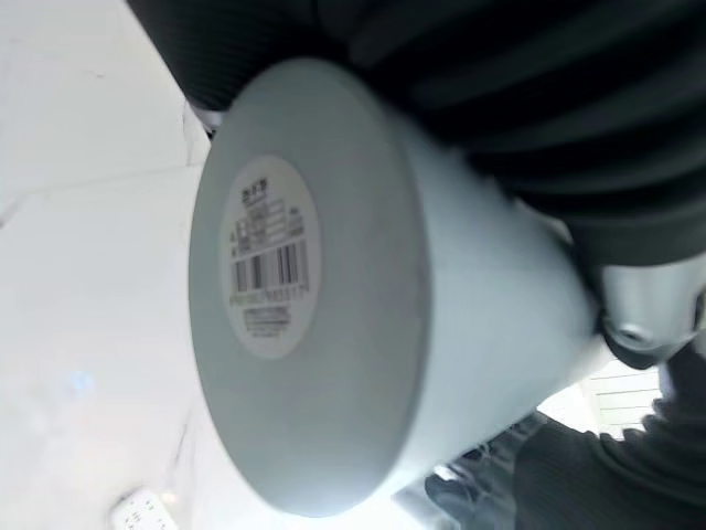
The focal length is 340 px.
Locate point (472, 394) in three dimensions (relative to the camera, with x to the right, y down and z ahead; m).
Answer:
(0.022, 0.021, 0.066)

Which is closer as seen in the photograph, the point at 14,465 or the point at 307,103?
the point at 307,103

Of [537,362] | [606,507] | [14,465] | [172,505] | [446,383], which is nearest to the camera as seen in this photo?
[446,383]

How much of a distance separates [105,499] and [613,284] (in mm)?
780

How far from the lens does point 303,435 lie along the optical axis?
69 millimetres

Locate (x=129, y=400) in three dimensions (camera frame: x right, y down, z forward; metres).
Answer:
(-0.426, 0.216, 0.632)

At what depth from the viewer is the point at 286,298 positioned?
0.227 ft

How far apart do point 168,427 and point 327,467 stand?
747 millimetres

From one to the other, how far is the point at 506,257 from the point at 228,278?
0.06 meters

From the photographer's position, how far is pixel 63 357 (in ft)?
1.91

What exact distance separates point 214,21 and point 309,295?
0.05 m

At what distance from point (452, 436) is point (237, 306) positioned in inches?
2.14

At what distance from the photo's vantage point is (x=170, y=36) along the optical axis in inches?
2.72

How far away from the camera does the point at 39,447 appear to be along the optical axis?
0.53m

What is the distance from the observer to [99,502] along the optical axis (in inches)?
22.20

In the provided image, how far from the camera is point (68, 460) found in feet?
1.80

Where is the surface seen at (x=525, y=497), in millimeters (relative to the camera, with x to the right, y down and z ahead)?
(65, 84, 134)

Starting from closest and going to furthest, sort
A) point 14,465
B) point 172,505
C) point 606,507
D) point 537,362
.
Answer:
point 537,362 → point 606,507 → point 14,465 → point 172,505

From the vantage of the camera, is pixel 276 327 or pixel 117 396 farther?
pixel 117 396

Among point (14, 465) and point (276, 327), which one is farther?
point (14, 465)

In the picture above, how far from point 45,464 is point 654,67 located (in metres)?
0.79

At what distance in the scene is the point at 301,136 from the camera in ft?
0.22

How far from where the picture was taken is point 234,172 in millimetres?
79
